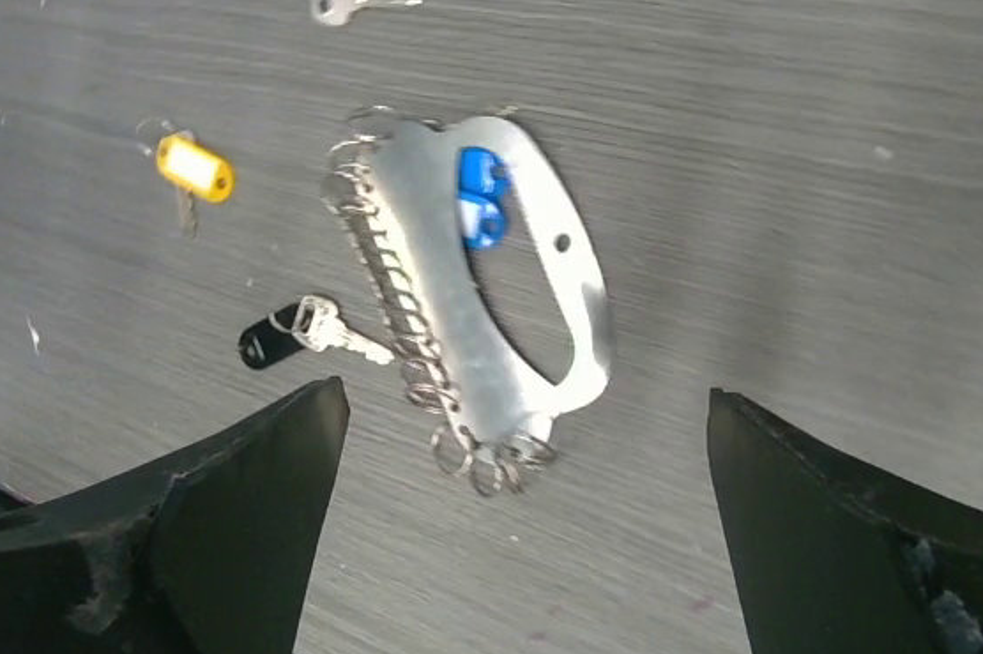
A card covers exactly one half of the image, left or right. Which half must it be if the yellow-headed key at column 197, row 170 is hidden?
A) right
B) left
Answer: B
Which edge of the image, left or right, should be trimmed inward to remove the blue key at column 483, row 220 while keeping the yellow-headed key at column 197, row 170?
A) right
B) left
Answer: A
